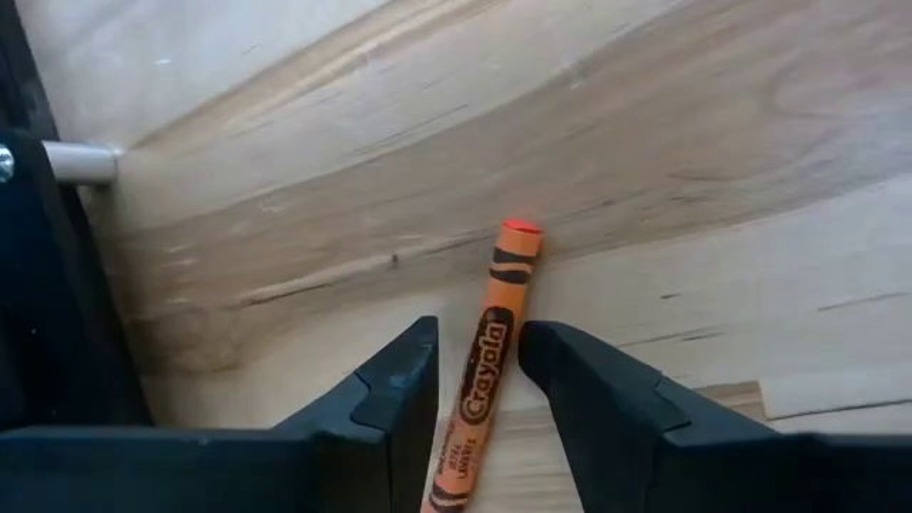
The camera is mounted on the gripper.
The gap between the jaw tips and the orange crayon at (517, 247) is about 1 in.
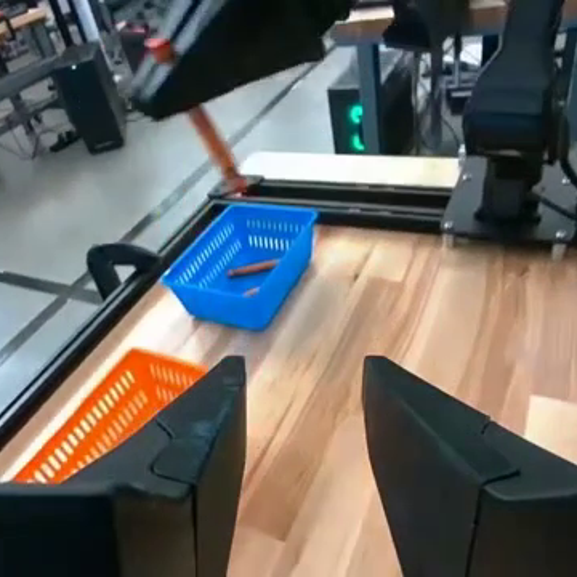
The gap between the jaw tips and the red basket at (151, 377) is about 14 in.
